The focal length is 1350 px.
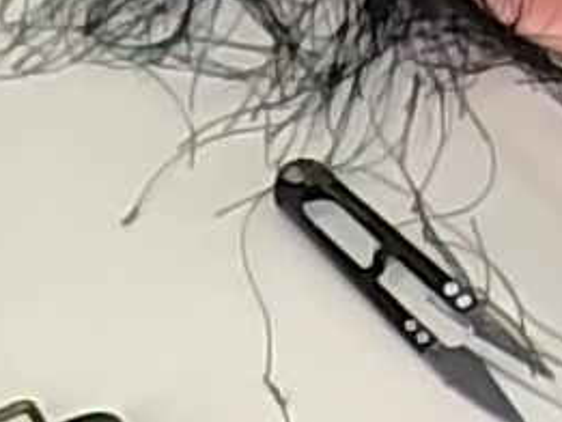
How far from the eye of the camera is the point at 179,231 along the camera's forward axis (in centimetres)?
39.3

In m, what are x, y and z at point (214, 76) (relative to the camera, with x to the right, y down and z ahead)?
(-0.020, -0.041, 0.420)

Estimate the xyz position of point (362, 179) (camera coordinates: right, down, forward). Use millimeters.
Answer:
(24, -9, 395)

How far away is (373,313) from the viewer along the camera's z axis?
1.220ft

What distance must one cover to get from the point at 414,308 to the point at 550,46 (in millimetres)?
96

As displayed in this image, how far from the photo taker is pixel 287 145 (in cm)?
40.4

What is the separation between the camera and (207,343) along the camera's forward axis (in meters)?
0.371

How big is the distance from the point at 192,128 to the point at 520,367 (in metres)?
0.125

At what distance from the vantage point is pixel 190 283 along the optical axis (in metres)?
0.382

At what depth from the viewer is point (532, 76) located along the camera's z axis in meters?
0.405

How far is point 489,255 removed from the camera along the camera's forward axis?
1.233 ft

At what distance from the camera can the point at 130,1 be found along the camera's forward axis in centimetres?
43.6

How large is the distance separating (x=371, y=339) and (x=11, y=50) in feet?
0.496

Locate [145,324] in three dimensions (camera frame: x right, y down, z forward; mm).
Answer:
(-37, 31, 375)

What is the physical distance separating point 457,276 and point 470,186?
0.089 feet

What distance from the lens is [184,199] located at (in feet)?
1.306
